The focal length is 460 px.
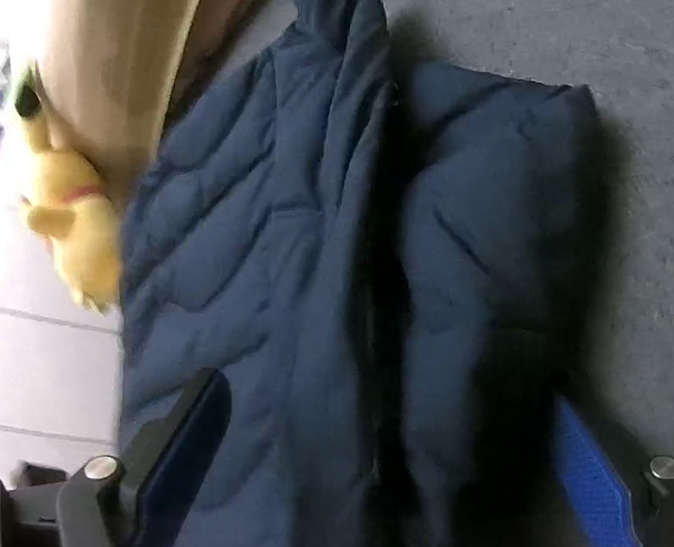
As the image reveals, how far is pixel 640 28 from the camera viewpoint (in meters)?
0.088

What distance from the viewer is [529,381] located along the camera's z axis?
98 mm

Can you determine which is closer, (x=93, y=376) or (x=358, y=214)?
(x=358, y=214)

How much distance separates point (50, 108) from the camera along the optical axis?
0.594 metres

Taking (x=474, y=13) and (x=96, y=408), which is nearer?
(x=474, y=13)

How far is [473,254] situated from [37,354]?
64.50 inches

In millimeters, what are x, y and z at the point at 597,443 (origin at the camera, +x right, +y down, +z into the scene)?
(51, 35, 77)

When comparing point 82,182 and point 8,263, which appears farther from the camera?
point 8,263

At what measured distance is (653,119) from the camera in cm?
8.5

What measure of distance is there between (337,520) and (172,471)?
38 millimetres

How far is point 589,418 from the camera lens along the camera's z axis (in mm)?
85

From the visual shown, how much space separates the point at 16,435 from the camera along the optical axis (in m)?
1.179

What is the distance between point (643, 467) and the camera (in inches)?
2.67

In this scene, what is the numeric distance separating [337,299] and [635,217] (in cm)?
7.5

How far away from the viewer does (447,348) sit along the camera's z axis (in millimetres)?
98

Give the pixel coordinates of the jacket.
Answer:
(280, 243)

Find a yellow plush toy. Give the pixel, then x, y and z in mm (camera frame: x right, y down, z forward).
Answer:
(77,228), at (-403, -63, 629)

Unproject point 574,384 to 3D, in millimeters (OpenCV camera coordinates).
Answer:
(56, 27, 97)

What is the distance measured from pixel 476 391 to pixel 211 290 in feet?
0.521
